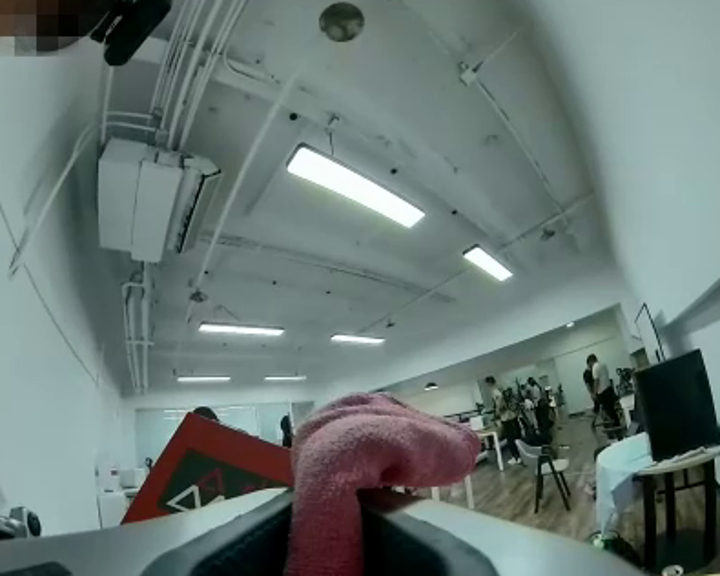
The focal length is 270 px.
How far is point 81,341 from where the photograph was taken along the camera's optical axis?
70.94 inches

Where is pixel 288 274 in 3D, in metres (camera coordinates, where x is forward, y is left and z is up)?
(3.782, 0.979, 0.207)

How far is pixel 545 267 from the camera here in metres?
4.386

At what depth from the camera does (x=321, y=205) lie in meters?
2.808

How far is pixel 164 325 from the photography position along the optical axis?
4.253 metres

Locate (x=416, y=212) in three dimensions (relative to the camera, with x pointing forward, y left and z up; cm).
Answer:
(230.2, -46.4, 62.7)

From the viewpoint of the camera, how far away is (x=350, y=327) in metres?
5.685

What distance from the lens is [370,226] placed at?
3.240 meters

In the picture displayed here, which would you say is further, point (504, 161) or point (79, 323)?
point (504, 161)

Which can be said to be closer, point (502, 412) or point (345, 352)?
point (502, 412)

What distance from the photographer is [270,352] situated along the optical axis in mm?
5578

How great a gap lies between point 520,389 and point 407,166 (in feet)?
14.968

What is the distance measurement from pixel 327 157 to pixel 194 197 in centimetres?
94.9

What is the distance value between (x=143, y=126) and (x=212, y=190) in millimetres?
628

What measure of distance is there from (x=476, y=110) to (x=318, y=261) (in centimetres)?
235.9

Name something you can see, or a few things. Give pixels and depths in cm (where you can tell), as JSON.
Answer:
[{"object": "book", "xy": [205, 474], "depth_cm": 15.9}, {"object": "red cloth", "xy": [341, 536]}]

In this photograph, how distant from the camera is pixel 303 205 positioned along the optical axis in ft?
9.055

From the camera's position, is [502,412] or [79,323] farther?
[502,412]
